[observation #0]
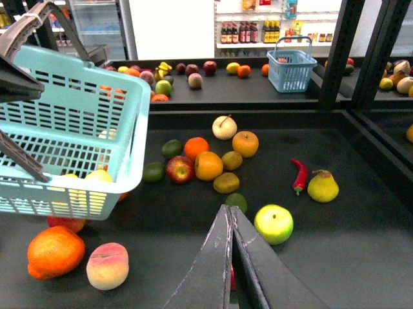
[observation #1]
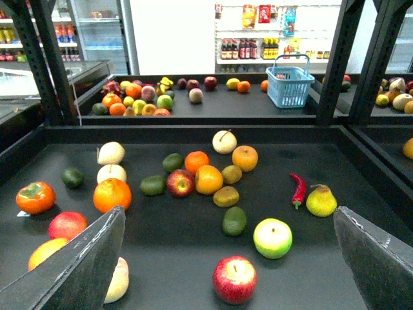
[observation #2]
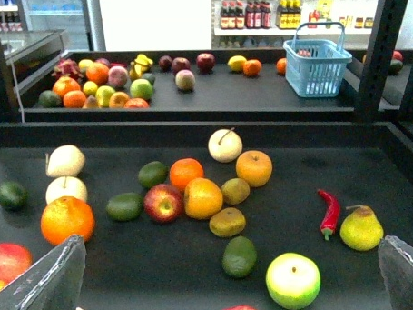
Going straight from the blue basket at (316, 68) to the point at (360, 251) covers 817 mm.
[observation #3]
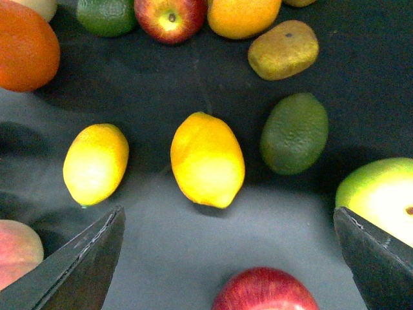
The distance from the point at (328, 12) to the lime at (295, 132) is 183 mm.
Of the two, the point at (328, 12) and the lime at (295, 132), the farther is the point at (328, 12).
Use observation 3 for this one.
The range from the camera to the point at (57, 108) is 296 mm.
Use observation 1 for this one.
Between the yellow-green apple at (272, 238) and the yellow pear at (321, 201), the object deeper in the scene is the yellow pear.
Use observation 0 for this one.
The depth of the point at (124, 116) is 595 mm.
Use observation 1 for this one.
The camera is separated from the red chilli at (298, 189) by 748 mm.
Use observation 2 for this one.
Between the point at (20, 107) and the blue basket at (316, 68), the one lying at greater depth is the blue basket at (316, 68).
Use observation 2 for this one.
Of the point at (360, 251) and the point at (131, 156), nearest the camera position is the point at (360, 251).
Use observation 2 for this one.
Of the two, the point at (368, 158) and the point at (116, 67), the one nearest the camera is the point at (368, 158).
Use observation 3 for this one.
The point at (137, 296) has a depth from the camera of 227 mm.
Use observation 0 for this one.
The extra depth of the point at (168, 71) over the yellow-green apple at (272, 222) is 1089 mm.
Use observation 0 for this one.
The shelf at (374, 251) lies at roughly 545 mm from the camera.
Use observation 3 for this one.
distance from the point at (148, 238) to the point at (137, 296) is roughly 50 mm
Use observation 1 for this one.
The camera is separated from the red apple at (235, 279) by 453 mm.
